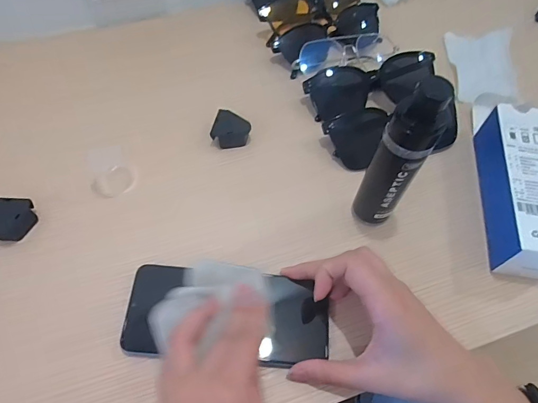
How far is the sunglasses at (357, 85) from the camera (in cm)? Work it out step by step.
Edges: (304, 92), (435, 57)
True size ≈ 14.8 cm
Apparent size = √((435 − 304)² + (92 − 57)²) = 136 px
Focal length ≈ 370 px
Depth = focal length × true size ÷ apparent size = 370 × 14.8 ÷ 136 = 40.3 cm
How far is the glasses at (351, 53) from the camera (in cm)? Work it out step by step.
Edges: (291, 64), (397, 50)
True size ≈ 12.6 cm
Apparent size = √((397 − 291)² + (64 − 50)²) = 107 px
Depth = focal length × true size ÷ apparent size = 370 × 12.6 ÷ 107 = 43.6 cm
